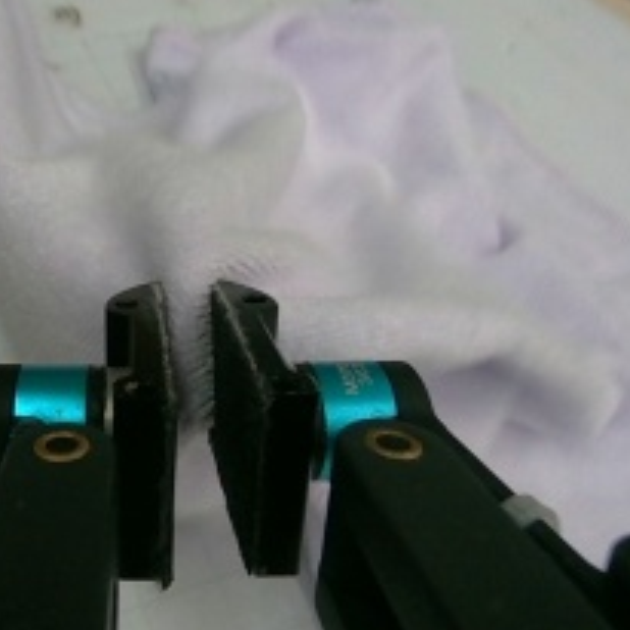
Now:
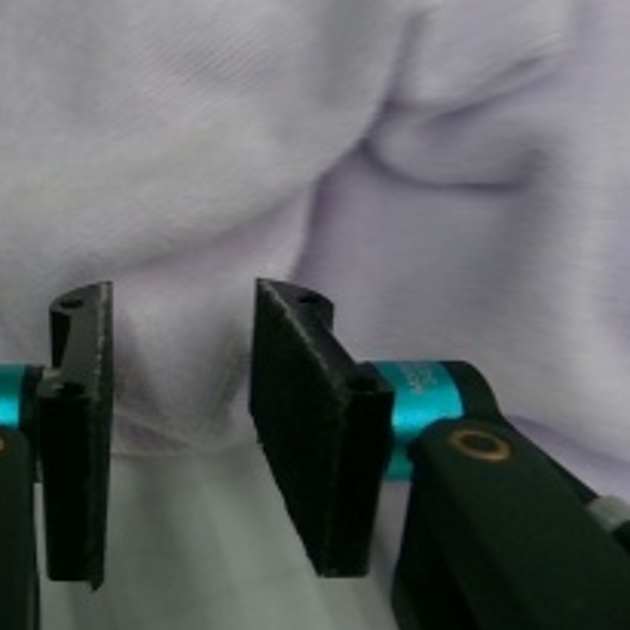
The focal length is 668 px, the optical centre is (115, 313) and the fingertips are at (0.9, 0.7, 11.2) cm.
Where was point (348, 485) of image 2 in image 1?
[273, 485]
